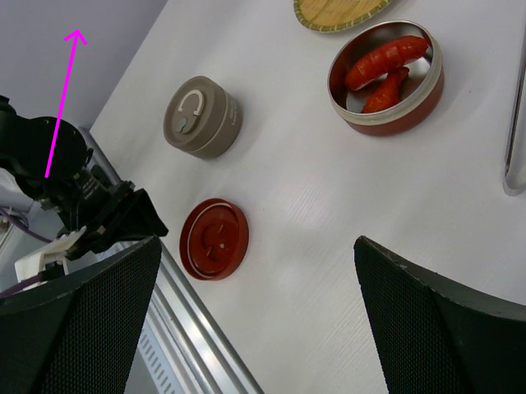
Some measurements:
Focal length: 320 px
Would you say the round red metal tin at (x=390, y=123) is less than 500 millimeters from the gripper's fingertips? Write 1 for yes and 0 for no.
1
